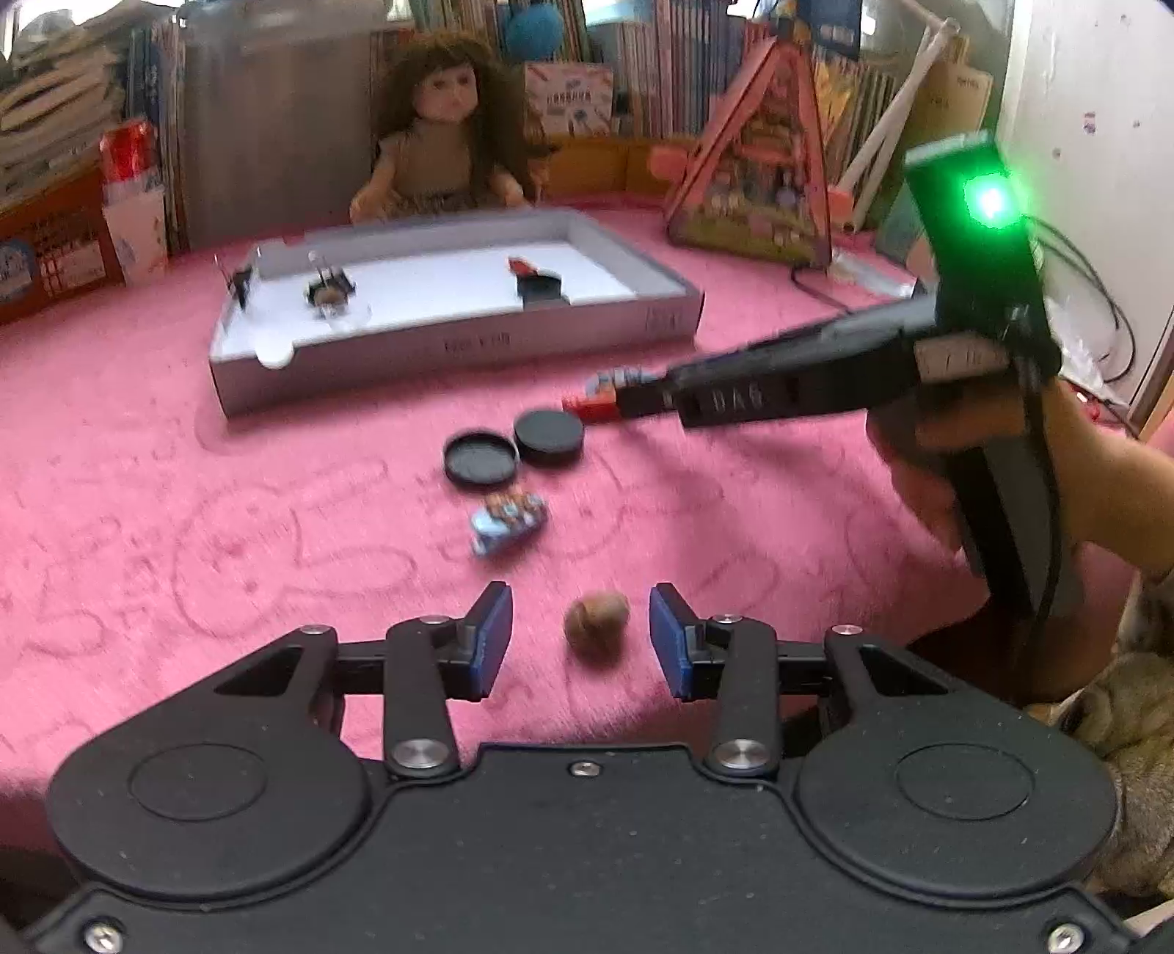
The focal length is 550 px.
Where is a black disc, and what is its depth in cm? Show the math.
Location: (548, 439)
Edges: (514, 437), (583, 437)
Apparent size = 583 - 514 = 69 px
Actual size ≈ 3.1 cm
Depth = focal length × actual size / apparent size = 550 × 3.1 / 69 = 24.7 cm
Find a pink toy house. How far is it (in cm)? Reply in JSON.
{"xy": [752, 190], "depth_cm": 49.9}
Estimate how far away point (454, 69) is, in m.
0.420
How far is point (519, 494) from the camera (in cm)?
21.0
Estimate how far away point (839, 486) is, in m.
0.256
